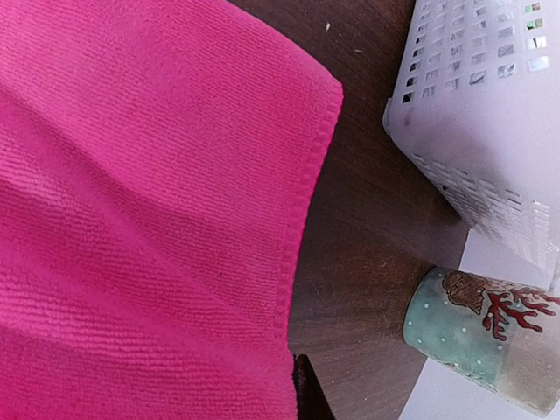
Can you measure the spot at column 339, row 234 to the spot at column 228, row 284?
a. 0.05 metres
b. 0.02 metres
c. 0.03 metres
d. 0.07 metres
d

Can you measure the spot at column 392, row 52 to the spot at column 397, row 118?
a. 0.19 metres
b. 0.05 metres
c. 0.08 metres
d. 0.12 metres
b

Can you measure the spot at column 506, row 216 to the spot at column 304, row 128?
a. 0.13 metres
b. 0.43 metres
c. 0.07 metres
d. 0.23 metres
a

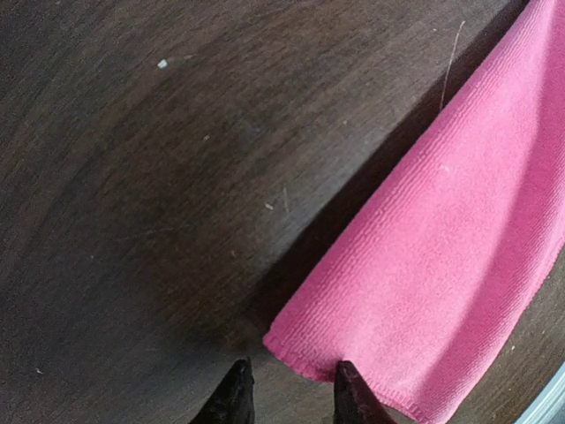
Can you measure the spot at column 102, row 350 to the spot at column 448, row 117?
a. 0.09 metres
b. 0.27 metres
c. 0.15 metres
c

Can you measure the spot at column 440, row 193 to the spot at column 482, row 283?
a. 0.02 metres
b. 0.01 metres
c. 0.05 metres
d. 0.03 metres
c

Can you measure the spot at column 387, row 156 to the spot at column 169, row 93?
a. 0.02 metres
b. 0.04 metres
c. 0.07 metres
d. 0.01 metres
c

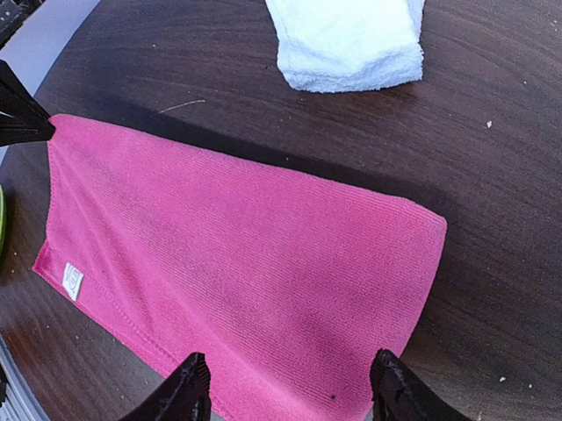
Can you measure the spot at column 370, row 177 to the spot at column 186, row 49?
a. 0.12 metres
b. 0.59 metres
c. 0.21 metres
d. 0.35 metres
c

Can you measure the spot at column 184, row 347 to the spot at column 327, row 172?
a. 0.19 metres
b. 0.13 metres
b

Can you measure the spot at column 142, row 39 to the spot at column 198, row 279?
a. 0.15 metres
b. 0.20 metres
c. 0.28 metres
d. 0.10 metres
c

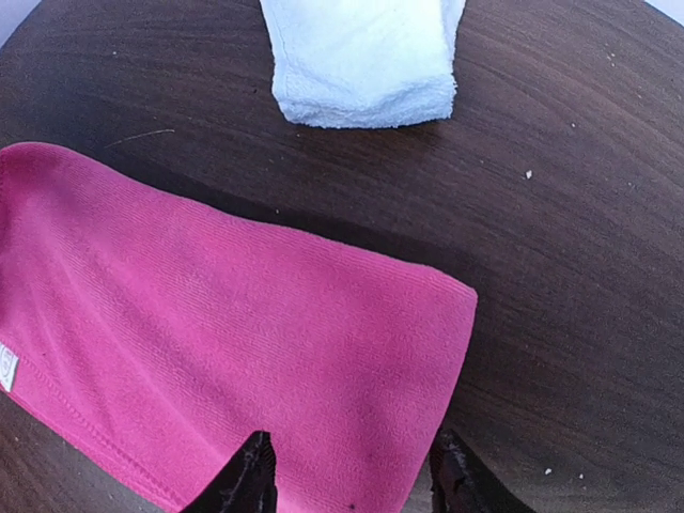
Can you measure the spot at column 290, row 321 to the spot at column 558, row 487?
a. 0.11 metres
b. 0.16 metres
b

Can you measure the spot at column 177, row 319 to the spot at column 156, row 88?
a. 0.26 metres
b. 0.16 metres
b

Can you measure the spot at column 274, row 136 to the spot at column 137, row 433?
a. 0.02 metres
b. 0.17 metres
c. 0.08 metres
d. 0.04 metres
b

